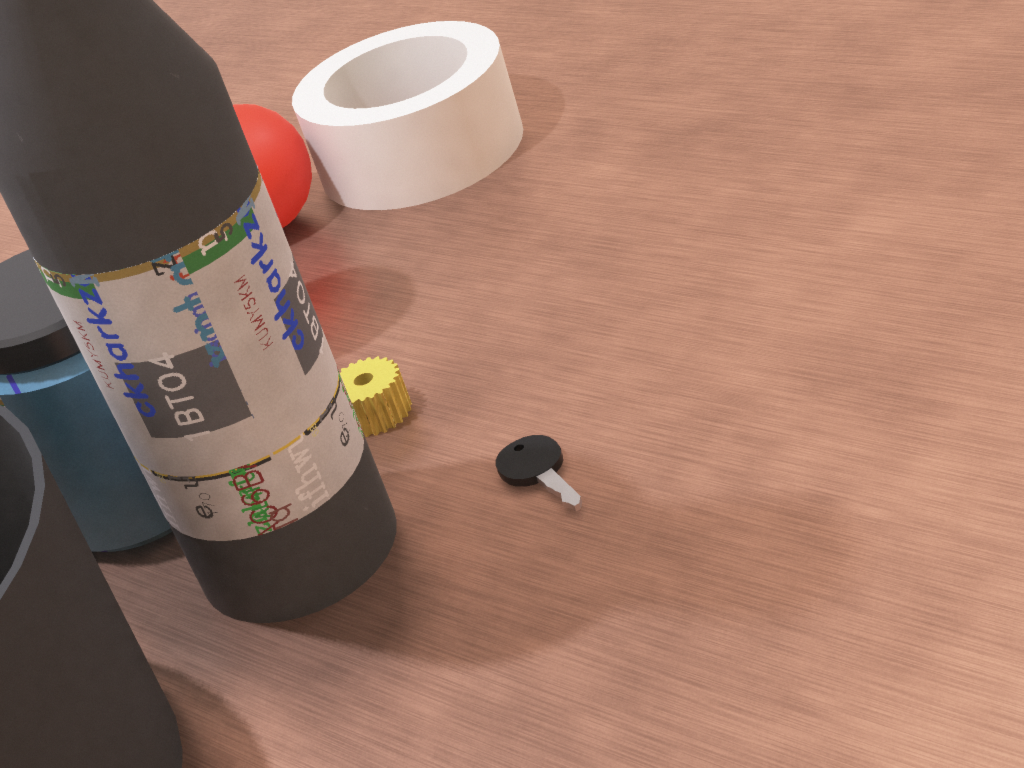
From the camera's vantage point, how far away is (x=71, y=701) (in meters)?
0.45

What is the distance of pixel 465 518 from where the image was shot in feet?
1.91

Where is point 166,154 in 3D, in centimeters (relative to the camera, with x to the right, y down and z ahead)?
(-10.1, -6.7, 46.6)

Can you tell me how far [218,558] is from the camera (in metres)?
0.55

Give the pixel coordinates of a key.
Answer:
(536, 467)

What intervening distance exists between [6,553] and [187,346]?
0.12 metres

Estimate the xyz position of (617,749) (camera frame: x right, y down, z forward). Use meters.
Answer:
(0.032, 0.109, 0.477)

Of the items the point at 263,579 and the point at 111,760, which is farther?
the point at 263,579

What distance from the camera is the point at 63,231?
0.47m

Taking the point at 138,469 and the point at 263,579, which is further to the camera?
the point at 138,469

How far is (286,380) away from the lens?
20.44 inches

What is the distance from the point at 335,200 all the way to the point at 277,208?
0.05m

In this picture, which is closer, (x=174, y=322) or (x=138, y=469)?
(x=174, y=322)

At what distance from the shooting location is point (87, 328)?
1.635 feet

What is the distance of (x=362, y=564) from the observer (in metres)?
0.56

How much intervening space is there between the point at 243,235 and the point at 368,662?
0.491 ft

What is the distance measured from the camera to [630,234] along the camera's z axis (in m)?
0.71

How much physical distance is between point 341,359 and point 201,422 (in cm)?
18.3
